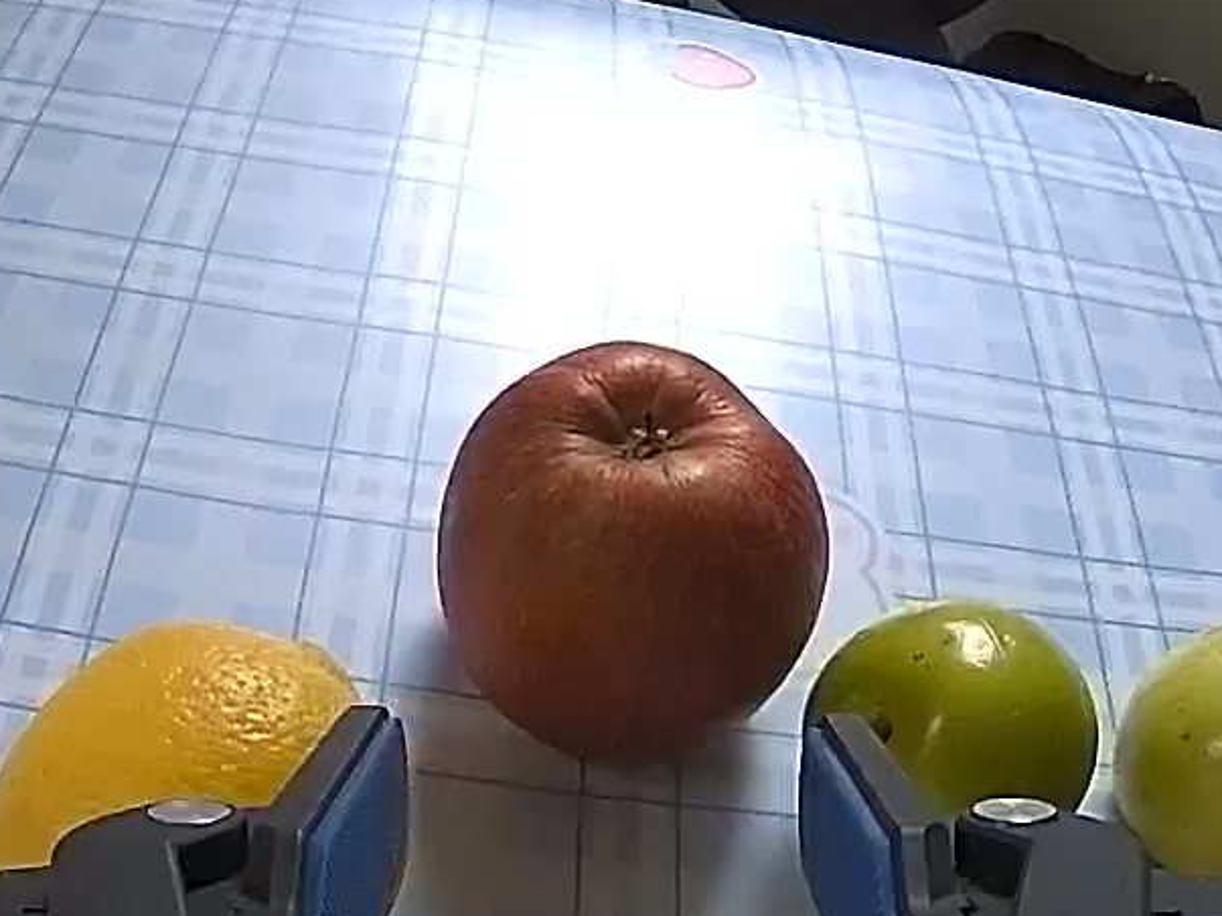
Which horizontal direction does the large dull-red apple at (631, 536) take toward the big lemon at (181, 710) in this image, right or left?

left

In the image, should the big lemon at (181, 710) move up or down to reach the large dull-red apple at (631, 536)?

up

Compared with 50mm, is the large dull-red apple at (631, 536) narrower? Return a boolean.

false

